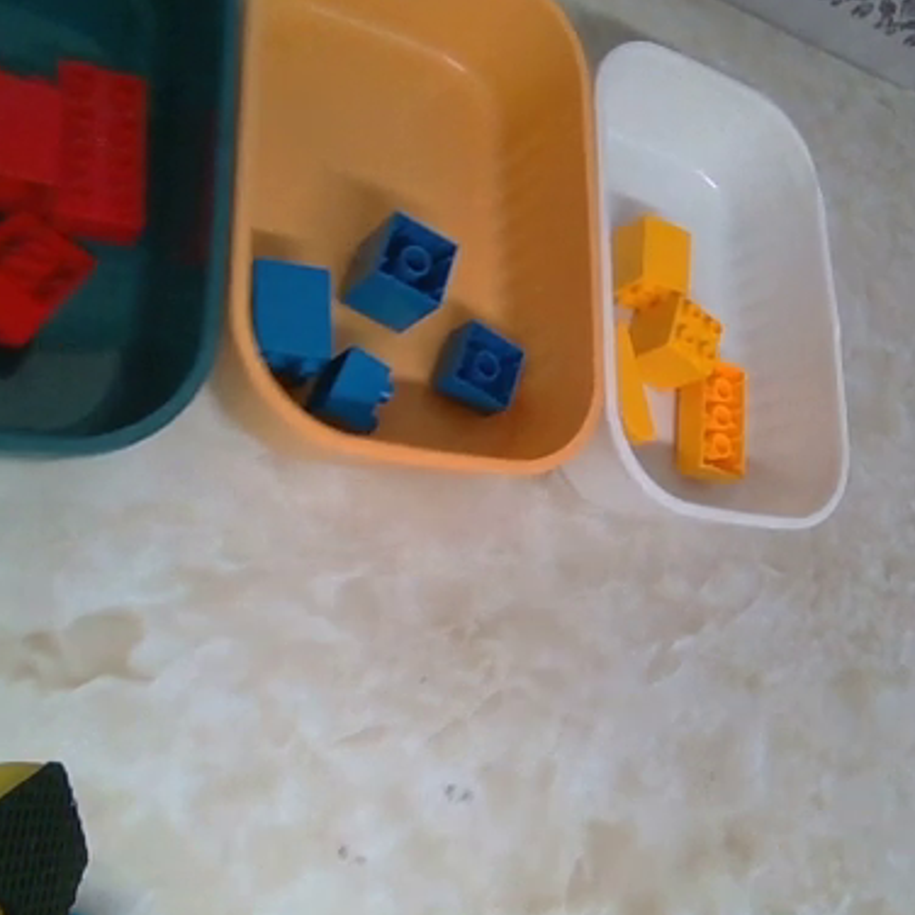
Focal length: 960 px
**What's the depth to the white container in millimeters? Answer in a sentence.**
It's about 562mm away.

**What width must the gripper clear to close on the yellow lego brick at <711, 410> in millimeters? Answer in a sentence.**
I'd say 37mm.

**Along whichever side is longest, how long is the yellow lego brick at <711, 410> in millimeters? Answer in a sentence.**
I make the yellow lego brick at <711, 410> about 57mm.

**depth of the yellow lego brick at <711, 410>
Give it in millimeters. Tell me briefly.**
Depth: 513mm.

